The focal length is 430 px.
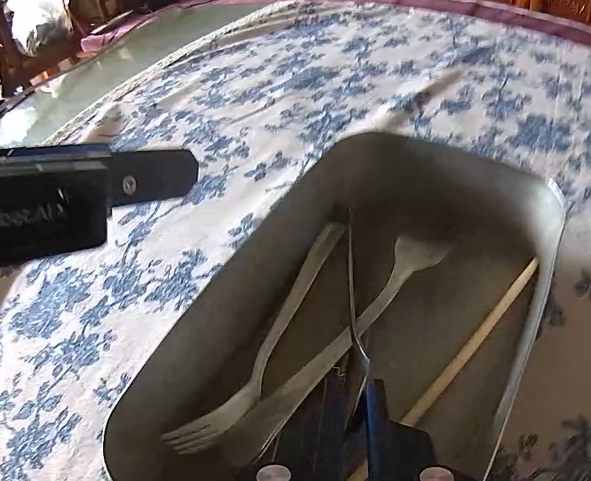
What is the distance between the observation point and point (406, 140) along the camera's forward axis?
219 millimetres

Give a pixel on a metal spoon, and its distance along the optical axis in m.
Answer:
(351,290), 0.216 m

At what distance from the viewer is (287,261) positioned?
21.1cm

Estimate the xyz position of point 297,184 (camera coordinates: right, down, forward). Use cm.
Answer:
(0.1, -2.7, 20.2)

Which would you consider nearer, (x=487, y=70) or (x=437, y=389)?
(x=437, y=389)

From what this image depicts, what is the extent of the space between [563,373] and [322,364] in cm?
11.6

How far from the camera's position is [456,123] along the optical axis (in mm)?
319

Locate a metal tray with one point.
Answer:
(515, 367)

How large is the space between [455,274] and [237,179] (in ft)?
0.56

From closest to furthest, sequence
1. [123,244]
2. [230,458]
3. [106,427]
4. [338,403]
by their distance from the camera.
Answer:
[338,403] < [106,427] < [230,458] < [123,244]

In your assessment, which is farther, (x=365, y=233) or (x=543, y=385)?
(x=365, y=233)

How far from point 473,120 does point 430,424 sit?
0.834 ft

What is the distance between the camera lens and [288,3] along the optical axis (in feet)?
2.11

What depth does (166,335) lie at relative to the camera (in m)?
0.15

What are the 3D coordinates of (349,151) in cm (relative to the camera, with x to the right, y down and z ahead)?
(2.8, -4.8, 22.5)

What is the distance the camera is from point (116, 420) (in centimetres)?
13.4

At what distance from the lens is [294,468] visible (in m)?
0.08

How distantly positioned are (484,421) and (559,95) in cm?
33.8

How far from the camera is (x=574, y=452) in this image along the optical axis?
0.453 feet
